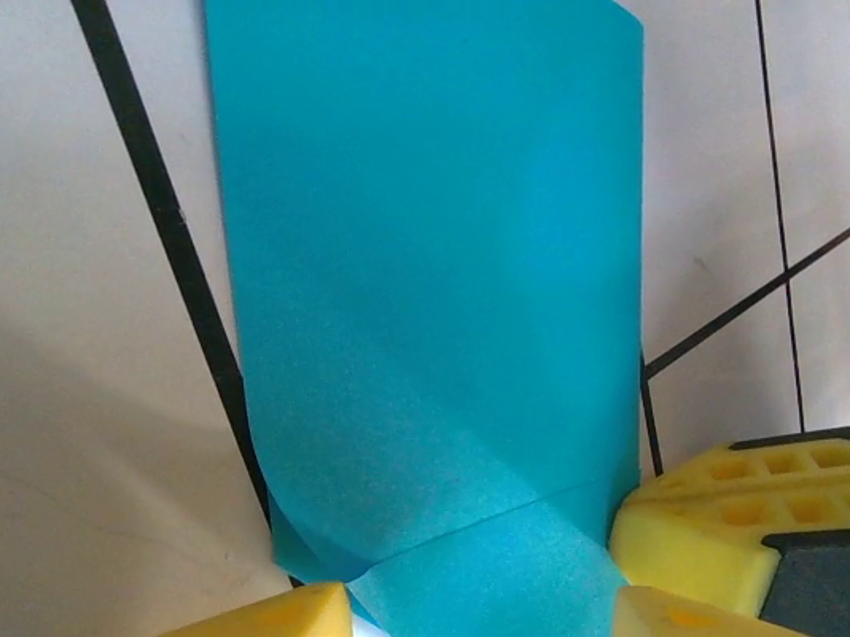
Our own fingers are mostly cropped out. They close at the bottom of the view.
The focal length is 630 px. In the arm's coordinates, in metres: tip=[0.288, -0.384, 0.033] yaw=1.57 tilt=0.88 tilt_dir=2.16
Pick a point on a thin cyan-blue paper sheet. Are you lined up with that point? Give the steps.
Thin cyan-blue paper sheet: pixel (432, 163)
Going straight down, the gripper lands at: (390, 580)
Error right in the image ≈ 0.008 m
Error up in the image ≈ 0.073 m
Image right, in the arm's axes = (cos(yaw), sin(yaw)) = (cos(1.57), sin(1.57)) = (0.001, 1.000)
Image up, in the arm's axes = (-sin(yaw), cos(yaw)) = (-1.000, 0.001)
Move = error right × image right + error up × image up = 0.008 × (0.001, 1.000) + 0.073 × (-1.000, 0.001) = (-0.073, 0.008) m
Target = tip + move = (0.288, -0.384) + (-0.073, 0.008) = (0.215, -0.376) m
Distance to move = √((-0.073)² + 0.008²) = 0.073 m
Lined up (within 0.02 m)? 0.073 ≥ 0.02, so no
